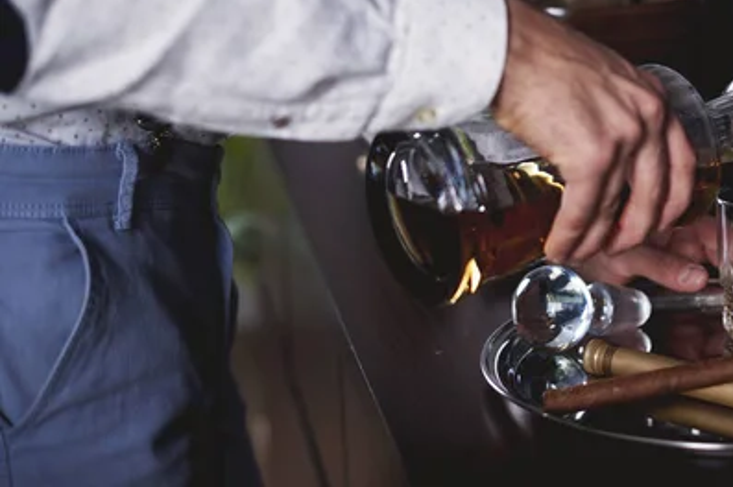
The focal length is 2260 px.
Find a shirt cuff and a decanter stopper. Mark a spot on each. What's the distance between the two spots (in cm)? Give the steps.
Shirt cuff: at (444, 50), depth ~ 128.4 cm
Decanter stopper: at (573, 308), depth ~ 157.7 cm
Offset in the image plane ~ 18.8 cm
Depth offset = 157.7 - 128.4 = 29.3 cm
Distance = sqrt(offset in the image plane**2 + depth offset**2) = sqrt(18.8**2 + 29.3**2) = 34.8 cm
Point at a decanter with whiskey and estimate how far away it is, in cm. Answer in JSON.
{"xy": [517, 194], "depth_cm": 144.3}
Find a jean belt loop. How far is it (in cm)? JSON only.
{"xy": [126, 185], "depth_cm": 149.5}
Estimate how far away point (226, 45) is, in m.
1.261
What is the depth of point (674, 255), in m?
1.611
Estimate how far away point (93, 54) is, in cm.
125.8
